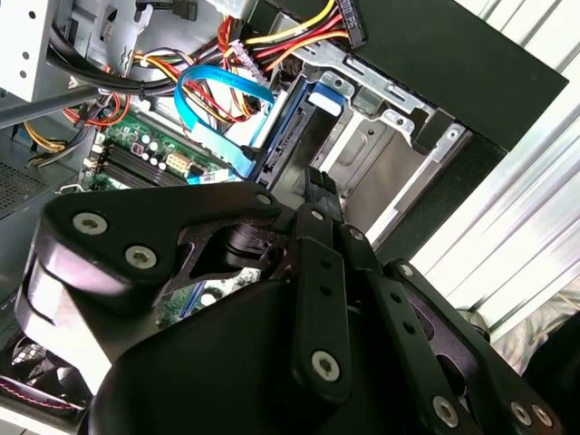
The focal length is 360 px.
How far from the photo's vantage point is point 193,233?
0.300ft

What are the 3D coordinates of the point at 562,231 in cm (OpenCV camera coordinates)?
(28.0, 1.6, 36.3)

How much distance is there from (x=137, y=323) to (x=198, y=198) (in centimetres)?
3.8

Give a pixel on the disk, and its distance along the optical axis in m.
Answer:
[292, 136], 0.191 m

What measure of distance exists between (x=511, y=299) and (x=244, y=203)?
0.416 m

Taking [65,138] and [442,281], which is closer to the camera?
[65,138]

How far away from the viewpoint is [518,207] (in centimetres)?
35.7

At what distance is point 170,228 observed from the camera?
8.2 cm

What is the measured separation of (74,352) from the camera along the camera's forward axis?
7.2 cm

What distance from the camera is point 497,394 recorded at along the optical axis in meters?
0.082

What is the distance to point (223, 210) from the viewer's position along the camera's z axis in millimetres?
99

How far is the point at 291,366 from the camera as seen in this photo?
0.206ft

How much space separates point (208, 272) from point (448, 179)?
122mm

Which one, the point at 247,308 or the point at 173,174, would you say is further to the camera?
the point at 173,174

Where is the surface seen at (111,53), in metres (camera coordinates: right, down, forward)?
(-0.134, -0.123, 0.270)

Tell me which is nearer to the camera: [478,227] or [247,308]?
[247,308]

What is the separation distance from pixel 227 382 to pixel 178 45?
1.040 feet

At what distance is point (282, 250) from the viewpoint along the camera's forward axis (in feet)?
0.389
